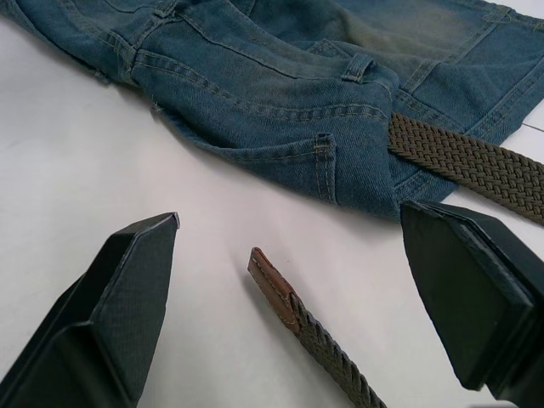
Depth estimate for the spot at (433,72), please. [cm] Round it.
Estimated at 28 cm.

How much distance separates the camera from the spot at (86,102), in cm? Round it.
About 25 cm.

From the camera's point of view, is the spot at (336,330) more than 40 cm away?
no

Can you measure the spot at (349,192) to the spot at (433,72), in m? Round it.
That's roughly 0.17 m.

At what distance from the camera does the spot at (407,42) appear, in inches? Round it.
12 in.

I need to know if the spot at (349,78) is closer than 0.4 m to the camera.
yes

